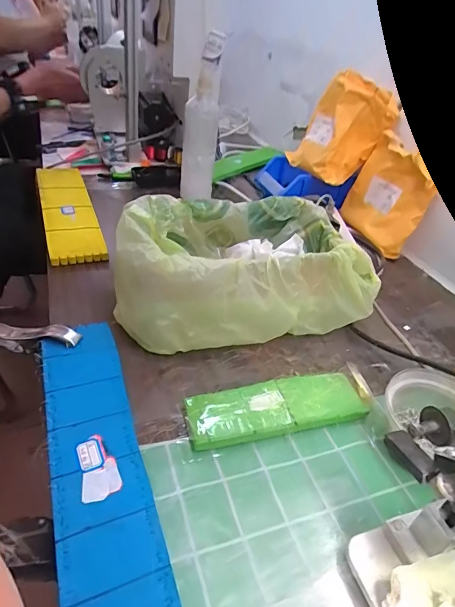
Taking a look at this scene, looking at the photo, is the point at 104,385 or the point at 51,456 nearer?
the point at 51,456

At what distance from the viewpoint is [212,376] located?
17.16 inches

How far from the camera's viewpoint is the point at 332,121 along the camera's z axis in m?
0.725

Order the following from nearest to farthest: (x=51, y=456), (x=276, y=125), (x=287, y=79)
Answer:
(x=51, y=456) < (x=287, y=79) < (x=276, y=125)

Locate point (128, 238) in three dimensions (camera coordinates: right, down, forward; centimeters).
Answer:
(-11.1, -7.3, 45.6)

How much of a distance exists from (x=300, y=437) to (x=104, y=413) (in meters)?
0.178

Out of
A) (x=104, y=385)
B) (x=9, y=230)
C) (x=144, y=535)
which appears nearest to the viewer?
(x=144, y=535)

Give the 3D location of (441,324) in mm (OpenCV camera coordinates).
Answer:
(298, 29, 565)

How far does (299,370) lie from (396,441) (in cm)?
18.6

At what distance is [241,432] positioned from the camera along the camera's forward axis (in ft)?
1.212

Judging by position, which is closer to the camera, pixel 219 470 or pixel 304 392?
pixel 219 470

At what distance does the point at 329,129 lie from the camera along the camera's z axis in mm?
731

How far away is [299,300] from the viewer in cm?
47.1

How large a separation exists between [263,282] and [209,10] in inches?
21.09

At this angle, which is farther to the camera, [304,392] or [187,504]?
[304,392]

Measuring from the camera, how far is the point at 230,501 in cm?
32.8

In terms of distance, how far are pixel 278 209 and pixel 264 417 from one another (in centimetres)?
28.7

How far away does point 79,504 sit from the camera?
0.289 meters

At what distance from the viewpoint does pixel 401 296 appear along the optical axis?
60.8cm

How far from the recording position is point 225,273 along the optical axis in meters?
0.422

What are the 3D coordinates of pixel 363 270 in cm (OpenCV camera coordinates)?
(16.6, -4.0, 49.4)

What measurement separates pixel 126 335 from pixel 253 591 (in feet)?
0.939

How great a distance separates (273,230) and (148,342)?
234mm
